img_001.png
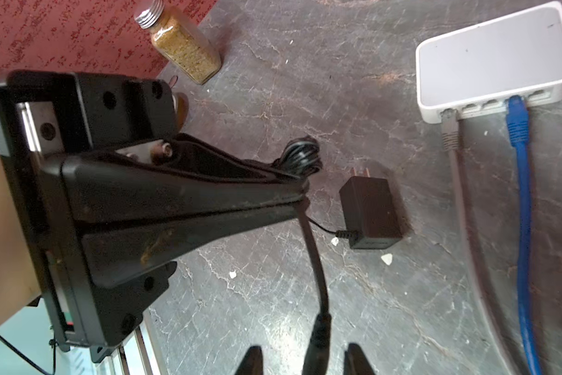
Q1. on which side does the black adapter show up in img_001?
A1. right

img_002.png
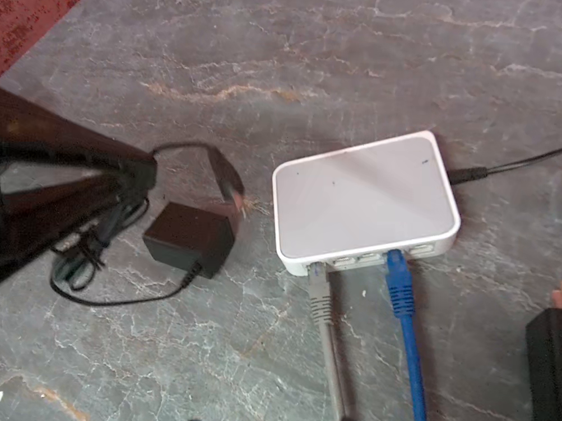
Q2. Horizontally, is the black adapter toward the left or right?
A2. left

